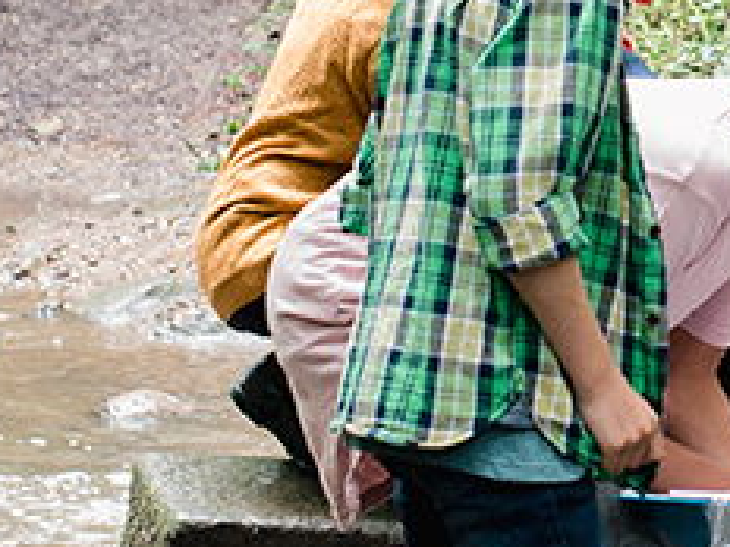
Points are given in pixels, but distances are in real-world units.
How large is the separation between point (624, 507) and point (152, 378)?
142 inches

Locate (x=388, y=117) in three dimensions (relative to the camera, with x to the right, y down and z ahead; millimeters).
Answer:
(29, -168, 2618)

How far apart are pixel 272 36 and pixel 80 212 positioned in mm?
2238

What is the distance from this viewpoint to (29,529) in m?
4.93

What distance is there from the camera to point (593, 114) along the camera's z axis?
2474 mm

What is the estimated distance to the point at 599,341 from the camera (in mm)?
2519

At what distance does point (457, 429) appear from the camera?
2511 mm

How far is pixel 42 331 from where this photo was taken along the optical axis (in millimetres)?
6981

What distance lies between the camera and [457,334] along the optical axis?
8.32 ft

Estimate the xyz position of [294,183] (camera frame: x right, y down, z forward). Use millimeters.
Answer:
(-110, -152, 4136)

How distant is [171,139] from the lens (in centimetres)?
990

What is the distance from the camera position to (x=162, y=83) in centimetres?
1054

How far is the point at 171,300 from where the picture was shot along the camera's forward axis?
23.5 ft

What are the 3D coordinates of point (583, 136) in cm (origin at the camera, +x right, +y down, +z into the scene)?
(22, -14, 246)
